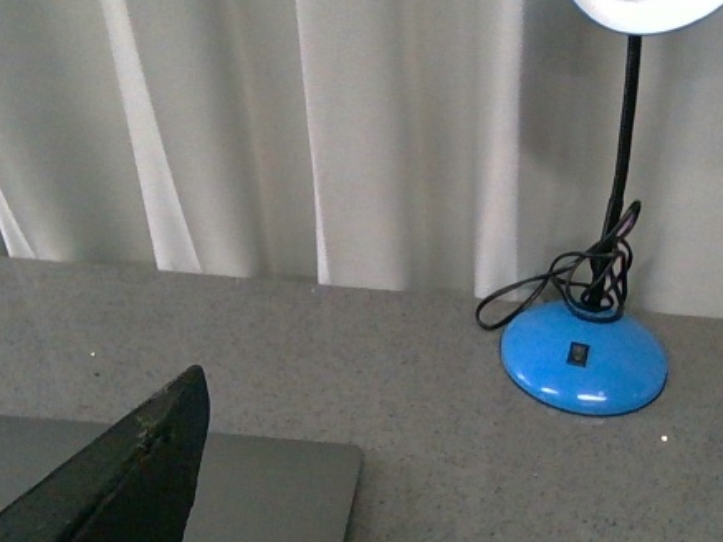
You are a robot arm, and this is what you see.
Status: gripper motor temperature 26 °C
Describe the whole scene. A desk lamp with a blue base and a black neck stands on a speckled grey surface, with its black cord bundled around the neck. A flat dark grey object lies at the lower left, partly behind a black shape at the edge of the view. Pale curtains hang along the back.
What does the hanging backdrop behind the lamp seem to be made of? It seems to be made of pale fabric, like a curtain.
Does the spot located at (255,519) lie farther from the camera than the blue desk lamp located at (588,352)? No.
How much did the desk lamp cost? The photo doesn't show the lamp's price, so I can't tell.
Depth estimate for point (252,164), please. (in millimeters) About 667 mm.
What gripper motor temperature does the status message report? 26 °C
